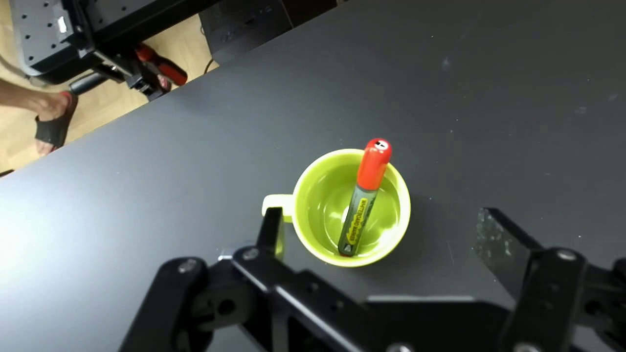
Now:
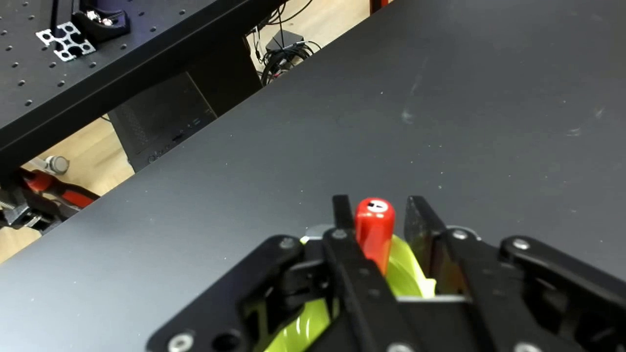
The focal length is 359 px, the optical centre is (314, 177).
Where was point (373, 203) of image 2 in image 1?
[380, 142]
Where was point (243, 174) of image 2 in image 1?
[301, 86]
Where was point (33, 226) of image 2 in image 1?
[143, 91]
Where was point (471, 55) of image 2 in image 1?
[526, 14]
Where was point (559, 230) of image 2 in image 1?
[529, 185]
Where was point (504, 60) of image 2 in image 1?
[554, 27]
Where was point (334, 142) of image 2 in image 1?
[379, 74]
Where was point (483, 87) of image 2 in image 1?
[522, 50]
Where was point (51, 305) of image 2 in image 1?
[157, 152]
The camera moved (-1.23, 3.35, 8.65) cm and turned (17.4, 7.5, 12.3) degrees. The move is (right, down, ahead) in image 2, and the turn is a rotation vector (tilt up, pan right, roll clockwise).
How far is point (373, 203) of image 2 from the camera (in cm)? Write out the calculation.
Same point in image 1: (380, 142)
Lens distortion: small
Without the rotation = (380, 142) rotated by (-17.4, -7.5, -12.3) degrees = (336, 243)
Parallax in y = 243 - 203 = 40 px
Pixels from centre = 243 - 177 = 66 px
Depth = (focal length * move down - pixels from centre * move ahead) / parallax = (359 * 3.35 - 66 * 8.65) / 40 = (1202.65 - 570.9) / 40 = 631.75 / 40 = 15.8 cm
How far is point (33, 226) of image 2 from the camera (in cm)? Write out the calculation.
Same point in image 1: (143, 91)
Lens distortion: small
Without the rotation = (143, 91) rotated by (-17.4, -7.5, -12.3) degrees = (80, 245)
Parallax in x = 80 - 33 = 47 px
Pixels from centre = 80 - 314 = -234 px
Depth = (focal length * move right - pixels from centre * move ahead) / parallax = (359 * (-1.23) - (-234) * 8.65) / 47 = (-441.57 - (-2024.1)) / 47 = 1582.53 / 47 = 33.7 cm
